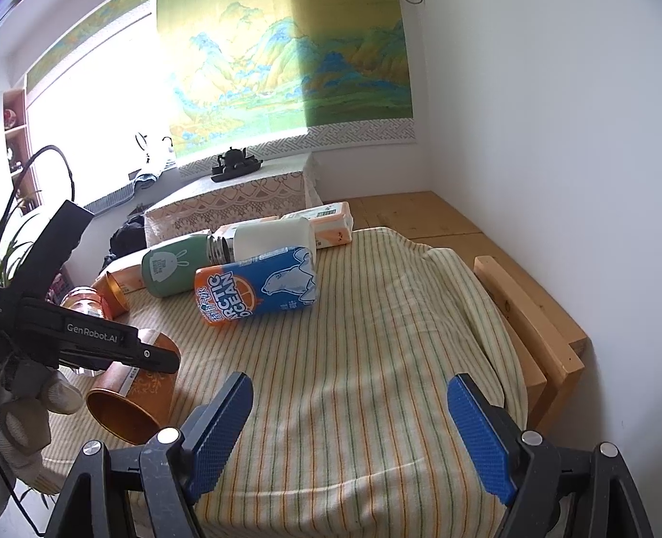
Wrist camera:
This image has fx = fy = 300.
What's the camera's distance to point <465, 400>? 9.0 centimetres.
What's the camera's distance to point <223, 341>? 29.1 centimetres.
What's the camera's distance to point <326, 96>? 148.9 centimetres.
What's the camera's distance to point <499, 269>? 37.6 centimetres.
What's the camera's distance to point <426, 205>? 154.5 centimetres.
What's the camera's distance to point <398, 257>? 38.3 centimetres.
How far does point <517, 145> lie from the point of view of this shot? 78.5 centimetres.
